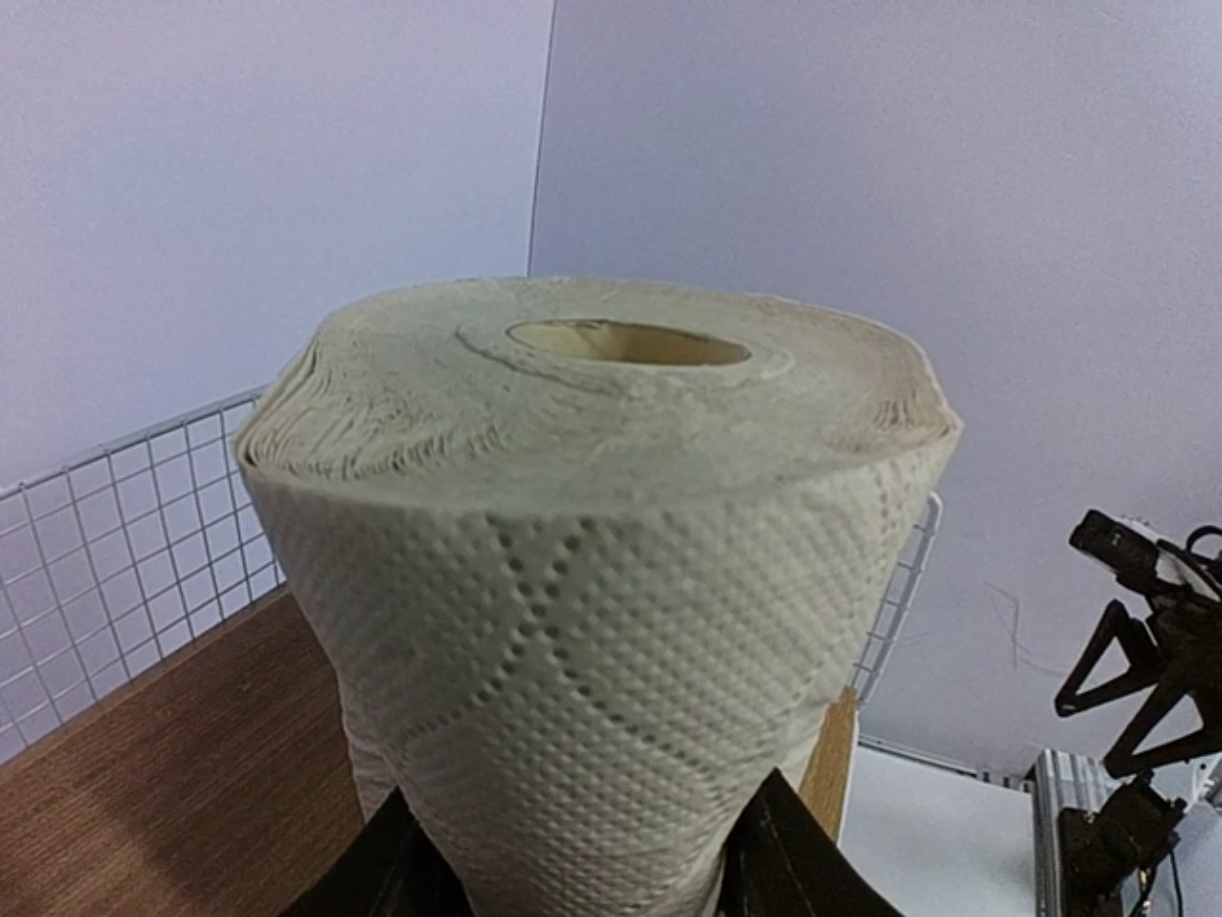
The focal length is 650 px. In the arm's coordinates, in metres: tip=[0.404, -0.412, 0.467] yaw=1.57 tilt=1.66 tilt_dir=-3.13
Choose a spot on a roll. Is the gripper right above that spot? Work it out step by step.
Roll: at (602, 553)
Where the gripper would land: (570, 902)
Error right in the picture ≈ -0.005 m, after correcting for the viewing angle (in raw pixels, the point is right of the landing spot)
Error up in the picture ≈ -0.026 m, after correcting for the viewing angle (in raw pixels, the point is above the landing spot)
Picture right, in the arm's axes = (cos(yaw), sin(yaw)) = (cos(1.57), sin(1.57)) = (0.001, 1.000)
Picture up, in the arm's axes = (-sin(yaw), cos(yaw)) = (-1.000, 0.001)
Move = error right × picture right + error up × picture up = -0.005 × (0.001, 1.000) + (-0.026) × (-1.000, 0.001) = (0.026, -0.005) m
Goal = tip + move = (0.404, -0.412) + (0.026, -0.005) = (0.430, -0.417) m
Length of the move = √(0.026² + (-0.005)²) = 0.026 m
Lined up (within 0.02 m)? 0.026 ≥ 0.02, so no
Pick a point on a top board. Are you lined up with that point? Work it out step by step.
Top board: at (153, 763)
Where the gripper would land: (570, 902)
Error right in the picture ≈ -0.103 m
Error up in the picture ≈ 0.017 m
Picture right, in the arm's axes = (cos(yaw), sin(yaw)) = (cos(1.57), sin(1.57)) = (0.001, 1.000)
Picture up, in the arm's axes = (-sin(yaw), cos(yaw)) = (-1.000, 0.001)
Move = error right × picture right + error up × picture up = -0.103 × (0.001, 1.000) + 0.017 × (-1.000, 0.001) = (-0.017, -0.103) m
Goal = tip + move = (0.404, -0.412) + (-0.017, -0.103) = (0.387, -0.515) m
Length of the move = √((-0.017)² + (-0.103)²) = 0.104 m
Lined up (within 0.02 m)? 0.104 ≥ 0.02, so no
